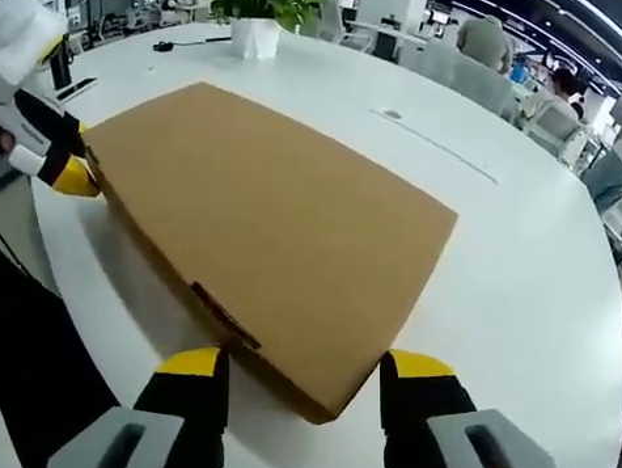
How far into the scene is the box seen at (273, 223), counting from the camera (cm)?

Close to 14.1 cm.

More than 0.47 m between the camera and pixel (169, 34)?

Yes.

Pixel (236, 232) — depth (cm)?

Maybe 13.5 cm.

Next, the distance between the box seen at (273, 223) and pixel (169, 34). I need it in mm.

They're about 1477 mm apart.

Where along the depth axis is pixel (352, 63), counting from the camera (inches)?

Approximately 30.8 in.

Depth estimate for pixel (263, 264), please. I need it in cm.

The camera is 12.6 cm from pixel (263, 264).

